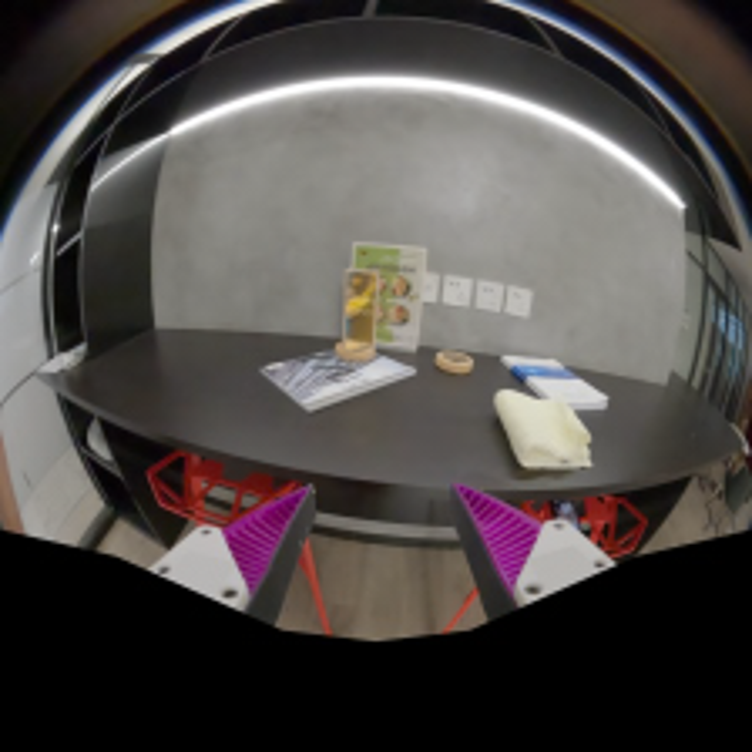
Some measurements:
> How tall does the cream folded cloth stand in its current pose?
53 mm.
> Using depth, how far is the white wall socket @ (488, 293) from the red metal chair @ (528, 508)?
638 mm.
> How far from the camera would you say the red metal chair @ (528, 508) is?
653 mm.
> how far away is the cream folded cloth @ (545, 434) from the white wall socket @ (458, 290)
545 mm.
